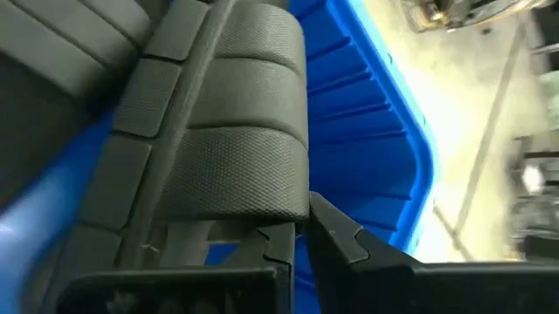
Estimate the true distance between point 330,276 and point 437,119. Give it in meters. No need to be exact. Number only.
2.6

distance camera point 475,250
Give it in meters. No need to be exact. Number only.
2.6

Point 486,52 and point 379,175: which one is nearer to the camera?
point 379,175

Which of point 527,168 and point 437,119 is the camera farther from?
point 527,168

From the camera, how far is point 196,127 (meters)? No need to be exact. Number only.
0.1

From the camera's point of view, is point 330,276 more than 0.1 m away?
no

